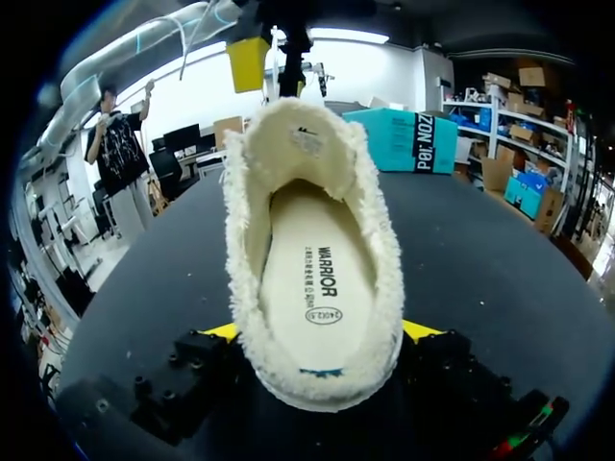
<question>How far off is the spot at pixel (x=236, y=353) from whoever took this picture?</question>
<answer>about 7.6 cm</answer>
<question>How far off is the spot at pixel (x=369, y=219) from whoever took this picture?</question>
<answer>about 8.9 cm</answer>
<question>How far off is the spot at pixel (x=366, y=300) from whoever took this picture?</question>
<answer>about 9.0 cm</answer>
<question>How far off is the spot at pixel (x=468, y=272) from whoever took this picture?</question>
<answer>about 14.3 cm</answer>
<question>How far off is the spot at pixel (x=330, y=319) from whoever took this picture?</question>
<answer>about 8.4 cm</answer>
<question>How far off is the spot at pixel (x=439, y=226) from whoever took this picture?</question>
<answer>about 21.0 cm</answer>
